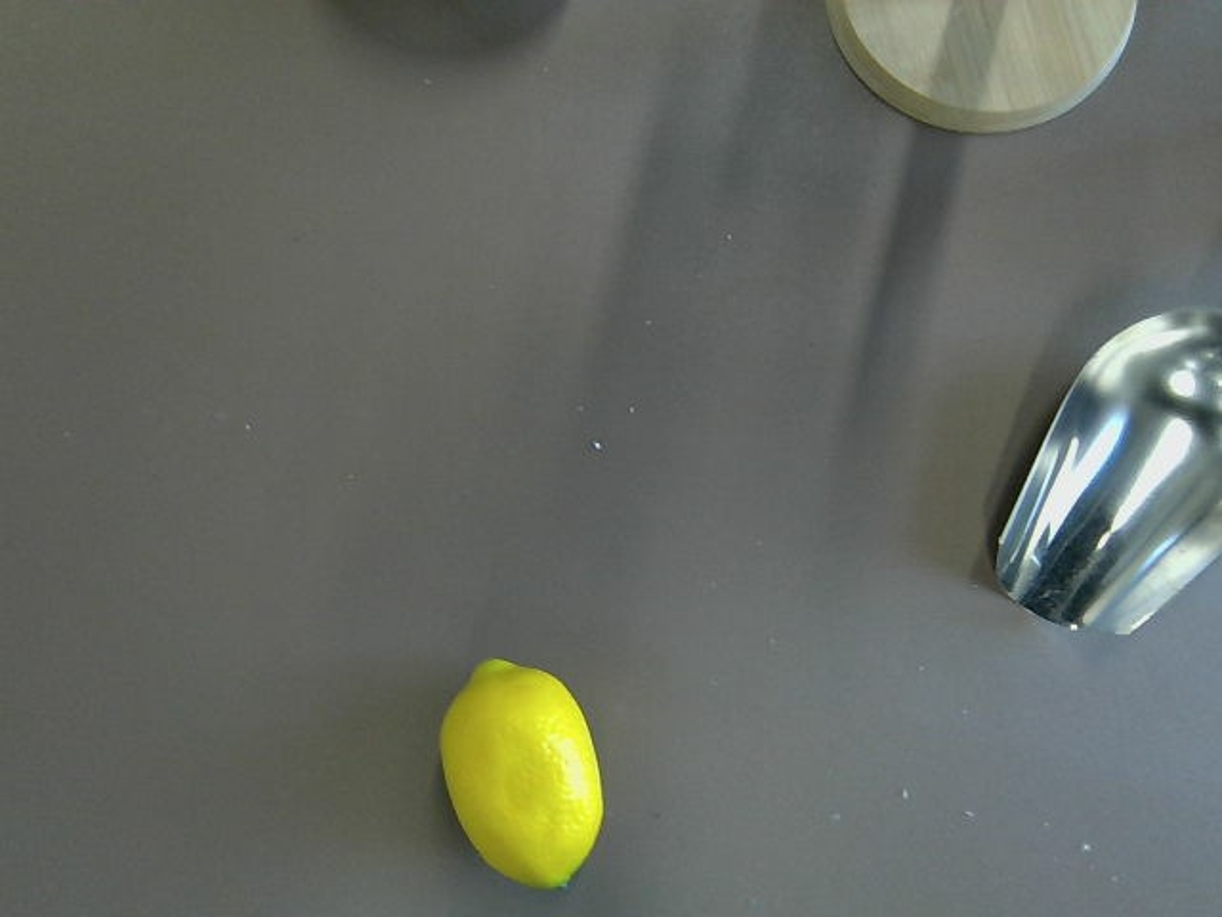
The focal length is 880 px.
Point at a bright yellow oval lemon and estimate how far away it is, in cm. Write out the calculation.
Position in the image: (520, 763)
Opposite edges: (447, 788), (596, 758)
Apparent size = sqrt((596 - 447)^2 + (788 - 758)^2) = 152 px
Physical size: about 6.1 cm
Distance from the camera = focal length * physical size / apparent size = 880 * 6.1 / 152 = 35.3 cm
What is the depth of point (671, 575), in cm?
41.1
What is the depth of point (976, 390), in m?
0.416
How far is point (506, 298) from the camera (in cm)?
42.8
